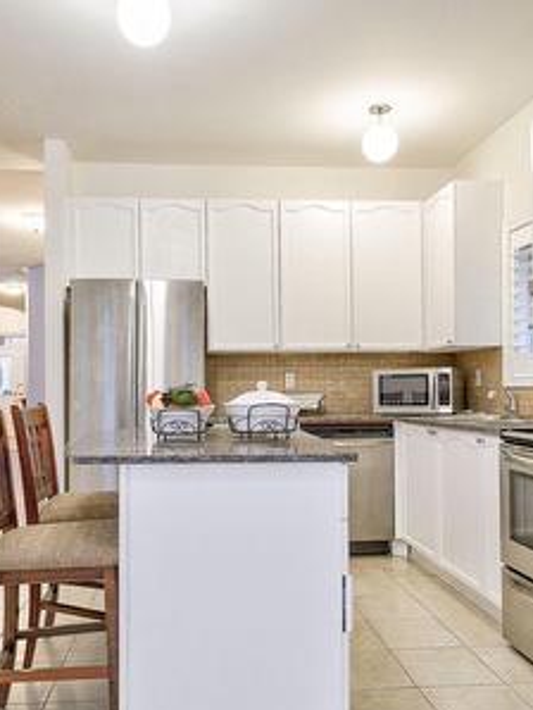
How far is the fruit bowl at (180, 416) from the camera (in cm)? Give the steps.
Edge pixels: (146, 407), (215, 407)
Actual size ≈ 22.6 cm
Apparent size = 215 − 146 = 69 px
Focal length ≈ 680 px
Depth = focal length × actual size / apparent size = 680 × 22.6 / 69 = 222.7 cm
